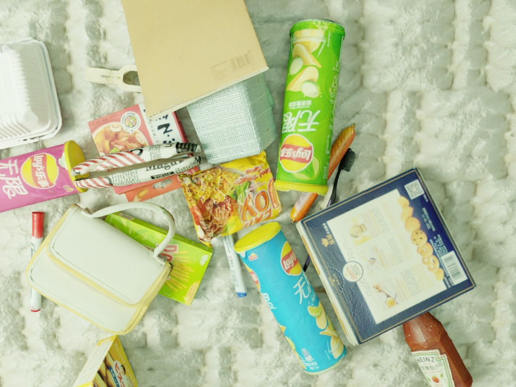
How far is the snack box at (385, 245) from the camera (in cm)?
66.7
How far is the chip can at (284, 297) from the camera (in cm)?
68.9
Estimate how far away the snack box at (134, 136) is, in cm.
66.6
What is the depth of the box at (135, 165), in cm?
61.3
